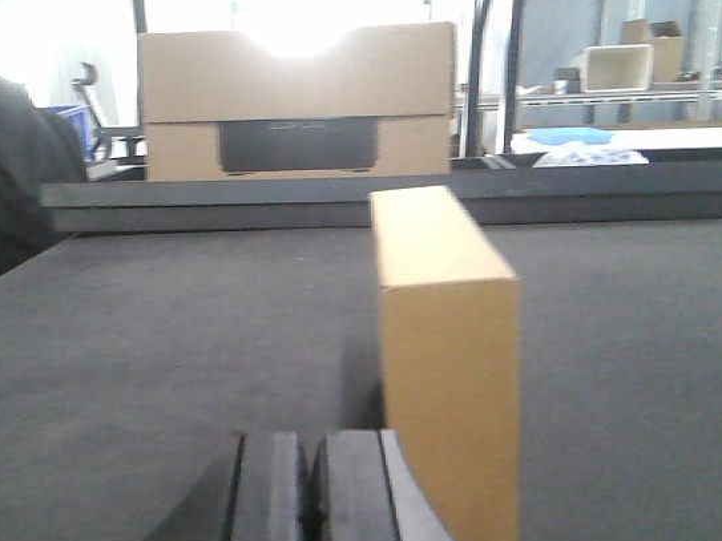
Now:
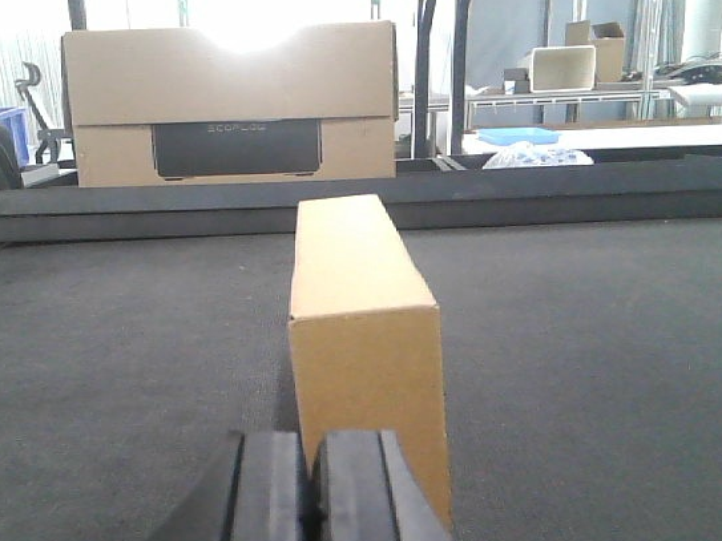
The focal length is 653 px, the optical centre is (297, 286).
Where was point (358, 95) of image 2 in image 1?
[416, 91]
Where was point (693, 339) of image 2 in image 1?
out of view
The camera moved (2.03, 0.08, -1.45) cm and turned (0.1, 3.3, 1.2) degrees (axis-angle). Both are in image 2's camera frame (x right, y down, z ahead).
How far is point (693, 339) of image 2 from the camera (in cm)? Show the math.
In image 1: out of view, so can't triangulate
Estimated depth ≈ 55.7 cm
